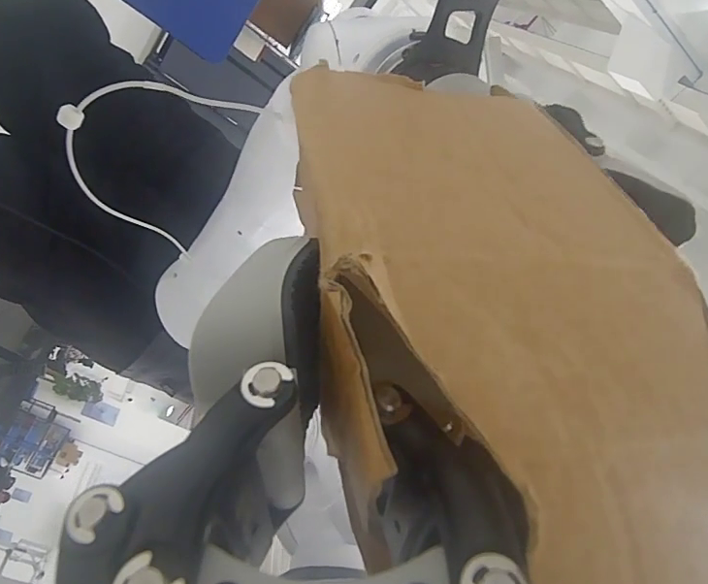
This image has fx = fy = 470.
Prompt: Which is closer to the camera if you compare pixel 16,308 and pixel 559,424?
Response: pixel 559,424

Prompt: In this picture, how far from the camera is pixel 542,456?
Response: 7 cm

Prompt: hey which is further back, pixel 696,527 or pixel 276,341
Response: pixel 276,341

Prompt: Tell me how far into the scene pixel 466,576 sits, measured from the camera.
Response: 6 cm

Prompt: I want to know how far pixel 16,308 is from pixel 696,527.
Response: 199 cm

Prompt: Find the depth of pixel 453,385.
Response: 7 cm

